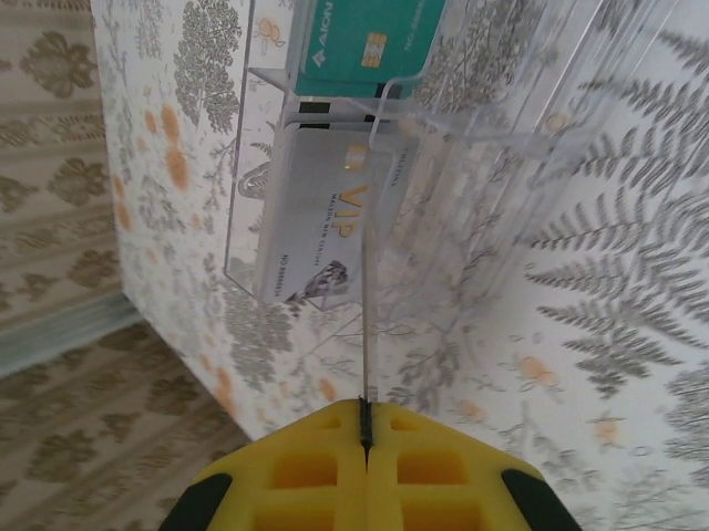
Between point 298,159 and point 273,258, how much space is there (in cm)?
4.7

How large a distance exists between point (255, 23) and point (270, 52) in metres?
0.02

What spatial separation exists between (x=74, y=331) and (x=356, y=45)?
65.1 cm

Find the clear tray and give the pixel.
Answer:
[521,133]

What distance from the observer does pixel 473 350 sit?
252 mm

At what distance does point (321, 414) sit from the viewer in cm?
8.5

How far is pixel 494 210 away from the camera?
0.705 ft

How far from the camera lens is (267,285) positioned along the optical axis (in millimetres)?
196

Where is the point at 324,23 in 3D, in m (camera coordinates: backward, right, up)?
(-0.130, -0.010, 0.074)

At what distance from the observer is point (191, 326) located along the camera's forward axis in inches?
20.17

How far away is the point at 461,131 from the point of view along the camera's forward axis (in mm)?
213

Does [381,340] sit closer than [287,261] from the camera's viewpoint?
No

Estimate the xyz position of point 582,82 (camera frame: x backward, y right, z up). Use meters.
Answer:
(-0.173, 0.090, 0.074)

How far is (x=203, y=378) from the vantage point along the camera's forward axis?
541mm

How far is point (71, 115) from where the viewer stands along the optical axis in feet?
1.63

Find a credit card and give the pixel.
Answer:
(365, 278)

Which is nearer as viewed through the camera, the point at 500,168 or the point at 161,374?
the point at 500,168

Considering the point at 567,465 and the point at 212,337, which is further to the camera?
the point at 212,337

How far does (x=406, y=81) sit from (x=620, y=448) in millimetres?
202
